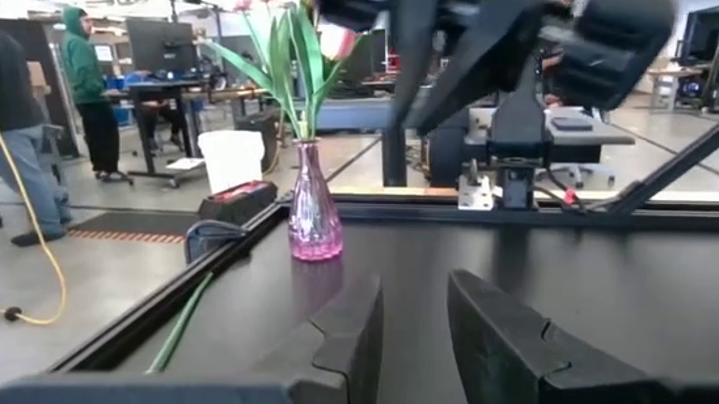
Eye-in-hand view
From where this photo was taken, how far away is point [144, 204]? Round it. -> Roughly 350 centimeters.
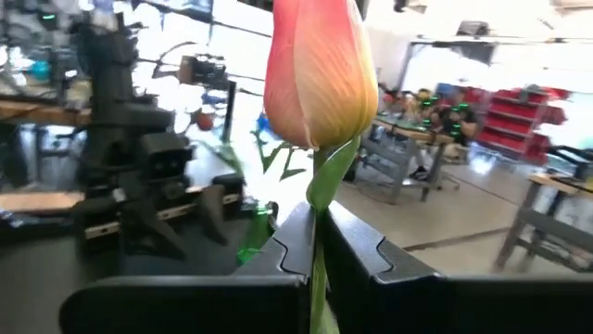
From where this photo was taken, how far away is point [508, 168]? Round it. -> Roughly 533 centimeters.
